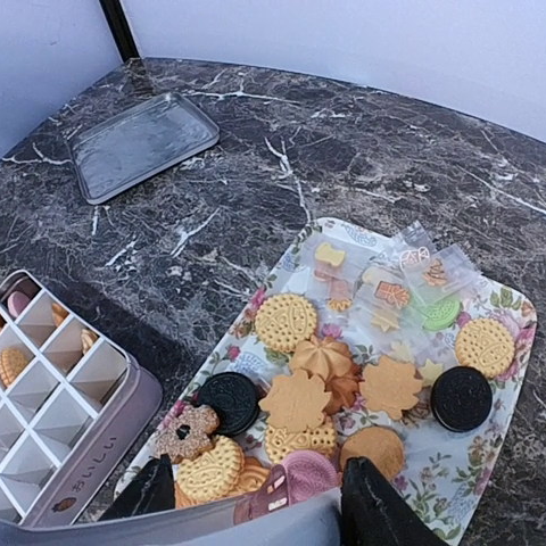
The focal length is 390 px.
Q: Viewed in portrait after an anticlockwise quarter-turn, does the flower-patterned tray near (441, 482) lie toward the bottom or top?
A: Top.
Q: If the photo were mistakenly rotated 180 degrees and then flipped left-to-right, which side of centre would the brown cookie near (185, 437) be on, right or left?
A: Left.
